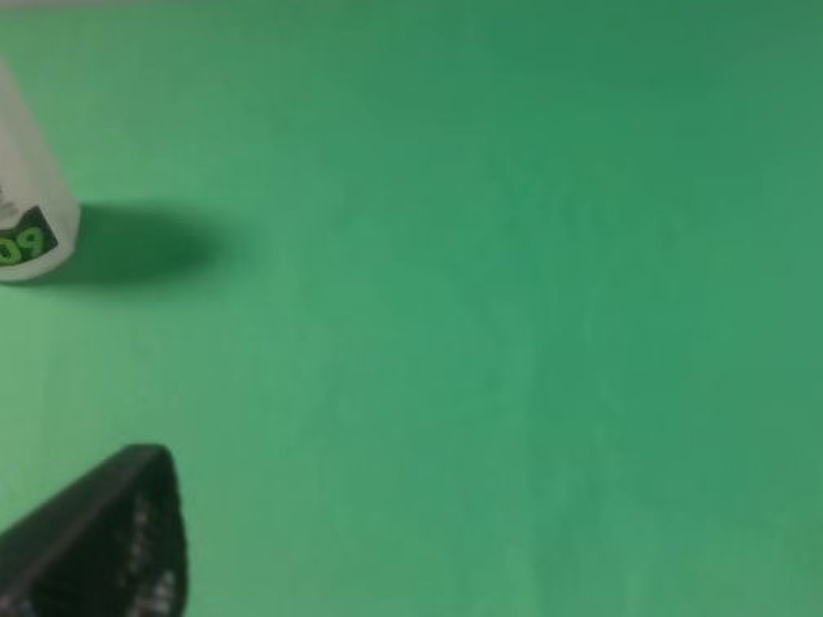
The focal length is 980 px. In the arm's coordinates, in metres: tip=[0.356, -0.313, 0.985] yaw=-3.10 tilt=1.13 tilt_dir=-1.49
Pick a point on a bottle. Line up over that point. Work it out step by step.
Bottle: at (36, 202)
Where the gripper would land: below the picture
Error right in the picture ≈ -0.244 m
Error up in the picture ≈ 0.263 m
Picture right, in the arm's axes = (cos(yaw), sin(yaw)) = (cos(-3.10), sin(-3.10)) = (-0.999, -0.042)
Picture up, in the arm's axes = (-sin(yaw), cos(yaw)) = (0.042, -0.999)
Move = error right × picture right + error up × picture up = -0.244 × (-0.999, -0.042) + 0.263 × (0.042, -0.999) = (0.255, -0.252) m
Goal = tip + move = (0.356, -0.313) + (0.255, -0.252) = (0.611, -0.565) m
Distance to move = √(0.255² + (-0.252)²) = 0.359 m
Lined up before moving (within 0.02 m)? 0.359 ≥ 0.02, so no
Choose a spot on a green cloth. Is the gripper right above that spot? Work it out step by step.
Green cloth: at (594, 292)
Where the gripper would land: below the picture
Error right in the picture ≈ 0.011 m
Error up in the picture ≈ 0.239 m
Picture right, in the arm's axes = (cos(yaw), sin(yaw)) = (cos(-3.10), sin(-3.10)) = (-0.999, -0.042)
Picture up, in the arm's axes = (-sin(yaw), cos(yaw)) = (0.042, -0.999)
Move = error right × picture right + error up × picture up = 0.011 × (-0.999, -0.042) + 0.239 × (0.042, -0.999) = (-0.001, -0.239) m
Goal = tip + move = (0.356, -0.313) + (-0.001, -0.239) = (0.355, -0.552) m
Distance to move = √((-0.001)² + (-0.239)²) = 0.239 m
Lined up (within 0.02 m)? 0.239 ≥ 0.02, so no
